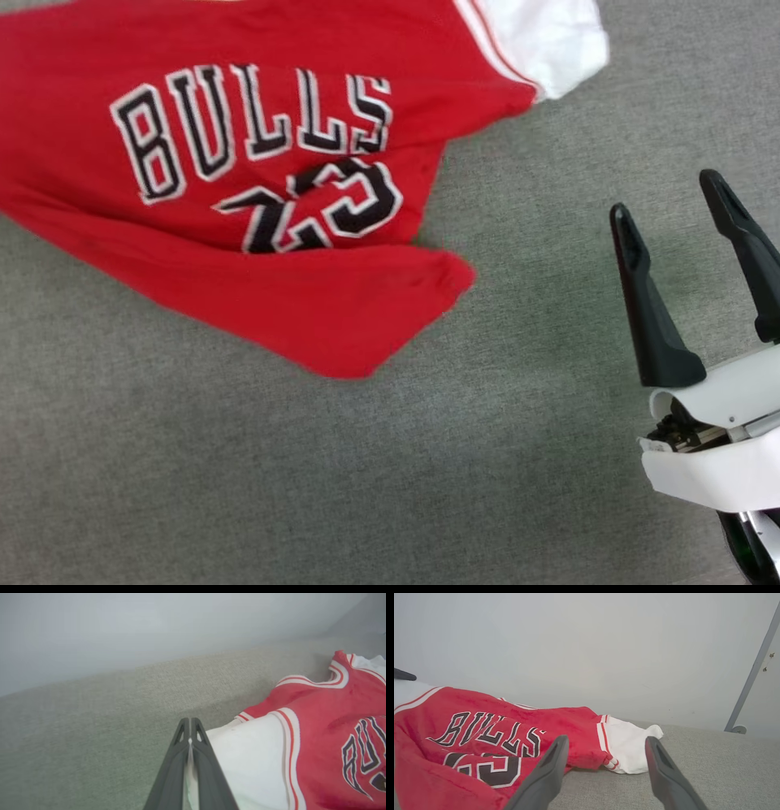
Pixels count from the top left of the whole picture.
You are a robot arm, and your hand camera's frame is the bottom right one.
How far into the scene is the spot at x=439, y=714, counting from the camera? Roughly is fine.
0.31 metres.
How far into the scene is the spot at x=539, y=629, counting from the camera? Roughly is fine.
0.53 metres.
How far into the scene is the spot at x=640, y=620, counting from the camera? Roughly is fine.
0.46 metres.
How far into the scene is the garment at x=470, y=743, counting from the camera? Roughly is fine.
0.26 metres.
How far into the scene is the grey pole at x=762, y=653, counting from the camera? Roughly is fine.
0.44 metres.
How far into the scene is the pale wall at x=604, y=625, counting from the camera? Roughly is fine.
0.48 metres.
